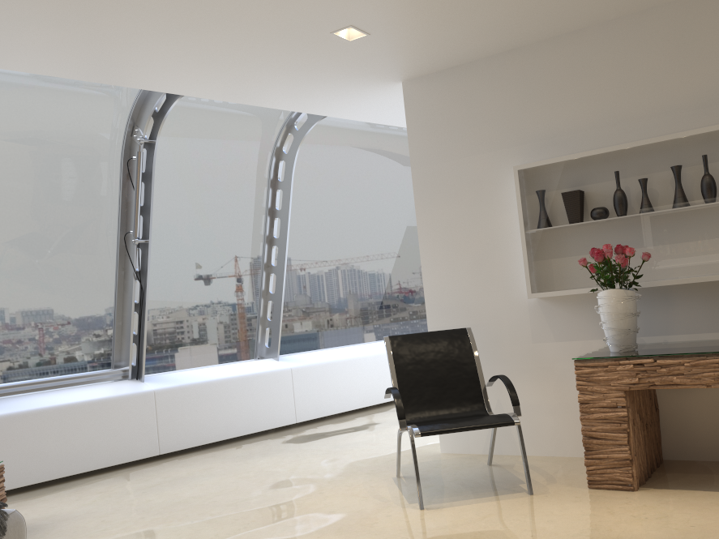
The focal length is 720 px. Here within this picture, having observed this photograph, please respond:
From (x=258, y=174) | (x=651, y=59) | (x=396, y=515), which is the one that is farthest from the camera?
(x=258, y=174)

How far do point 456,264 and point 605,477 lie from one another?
76.2 inches

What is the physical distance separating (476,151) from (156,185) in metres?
3.04

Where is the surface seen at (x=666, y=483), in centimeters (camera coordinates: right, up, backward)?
(175, -122, -407)

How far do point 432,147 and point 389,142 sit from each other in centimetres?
292

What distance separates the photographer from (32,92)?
5607 millimetres

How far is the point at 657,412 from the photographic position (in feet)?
15.1

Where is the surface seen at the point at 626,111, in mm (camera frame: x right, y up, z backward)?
(1752, 1038, -4721)

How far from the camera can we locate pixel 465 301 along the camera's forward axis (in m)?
5.37

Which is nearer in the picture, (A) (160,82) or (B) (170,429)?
(A) (160,82)

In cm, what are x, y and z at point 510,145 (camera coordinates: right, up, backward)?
(108, 89, -517)

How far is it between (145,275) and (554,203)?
363 cm

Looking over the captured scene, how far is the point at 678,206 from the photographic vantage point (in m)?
4.39

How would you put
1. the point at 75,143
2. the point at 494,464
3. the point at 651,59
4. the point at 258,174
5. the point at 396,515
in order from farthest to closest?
1. the point at 258,174
2. the point at 75,143
3. the point at 494,464
4. the point at 651,59
5. the point at 396,515

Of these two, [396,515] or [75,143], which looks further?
[75,143]

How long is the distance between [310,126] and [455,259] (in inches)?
95.6

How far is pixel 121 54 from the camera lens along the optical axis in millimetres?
4533

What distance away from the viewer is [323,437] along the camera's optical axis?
6.73m

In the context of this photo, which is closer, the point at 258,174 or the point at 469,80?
the point at 469,80

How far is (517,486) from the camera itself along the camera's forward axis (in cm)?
432

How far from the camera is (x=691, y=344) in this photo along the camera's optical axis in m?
4.29

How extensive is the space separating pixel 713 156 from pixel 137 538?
402 cm

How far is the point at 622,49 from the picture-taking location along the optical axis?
4.73 meters
